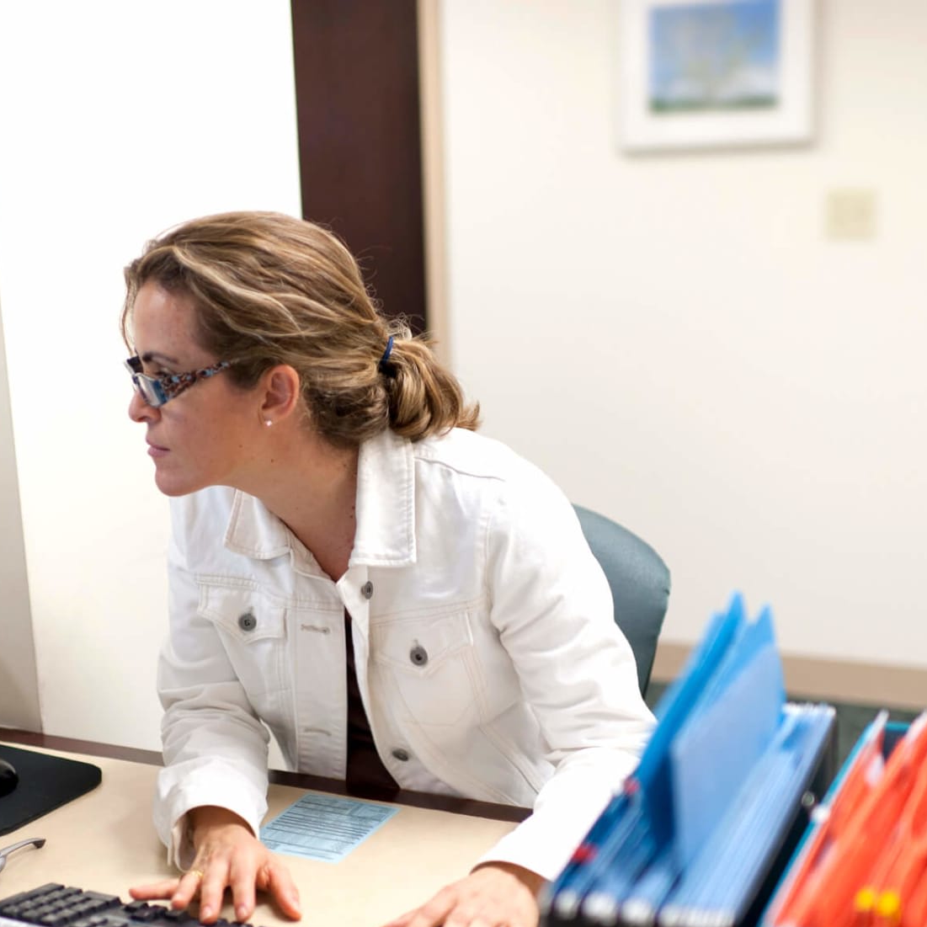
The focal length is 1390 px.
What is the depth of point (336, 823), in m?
1.38
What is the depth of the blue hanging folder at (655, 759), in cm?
64.4
